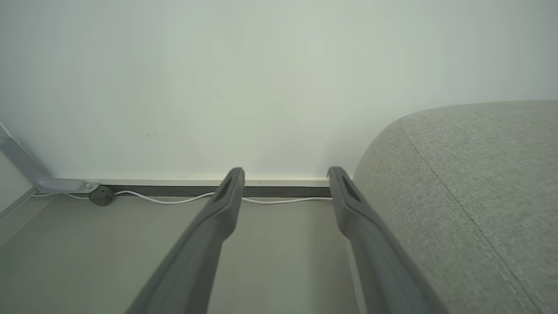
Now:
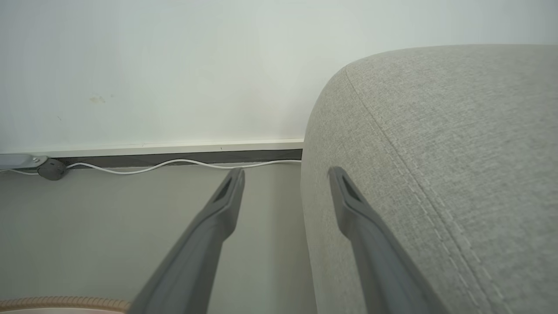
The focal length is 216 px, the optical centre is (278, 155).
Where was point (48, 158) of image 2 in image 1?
[99, 185]
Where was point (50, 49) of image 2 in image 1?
[117, 91]
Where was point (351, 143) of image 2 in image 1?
[424, 209]
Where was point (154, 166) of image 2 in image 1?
[194, 197]
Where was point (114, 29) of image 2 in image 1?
[175, 76]
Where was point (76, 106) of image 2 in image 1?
[132, 140]
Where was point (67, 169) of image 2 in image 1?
[114, 196]
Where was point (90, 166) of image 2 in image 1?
[136, 194]
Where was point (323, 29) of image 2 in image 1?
[368, 77]
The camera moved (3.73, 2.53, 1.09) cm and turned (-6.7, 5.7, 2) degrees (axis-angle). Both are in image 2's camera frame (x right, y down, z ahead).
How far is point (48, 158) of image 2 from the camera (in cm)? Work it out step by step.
In image 1: (99, 185)
Lens distortion: too large to triangulate
Depth ≈ 49.6 cm
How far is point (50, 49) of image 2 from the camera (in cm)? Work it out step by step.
In image 1: (117, 91)
Lens distortion: too large to triangulate
Depth ≈ 35.1 cm
